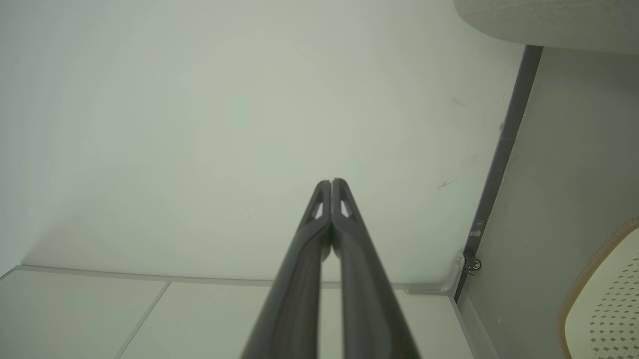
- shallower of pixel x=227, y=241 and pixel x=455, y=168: pixel x=455, y=168
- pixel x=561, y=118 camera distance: 57.3 cm
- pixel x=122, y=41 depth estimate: 64.3 cm
